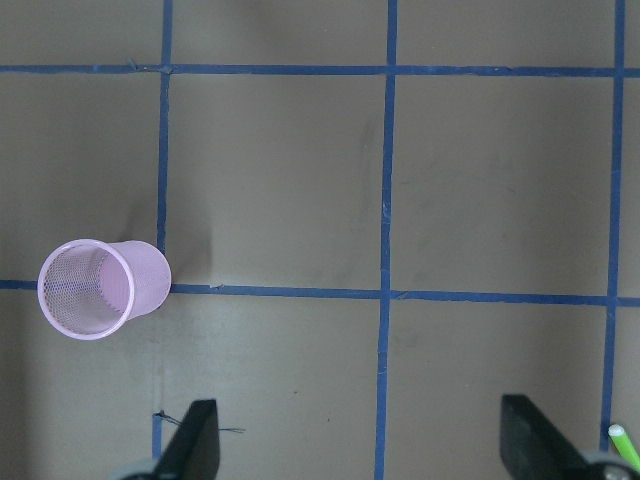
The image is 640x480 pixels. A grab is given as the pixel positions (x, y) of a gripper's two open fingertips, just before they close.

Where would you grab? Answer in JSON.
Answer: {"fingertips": [[119, 280], [151, 241]]}

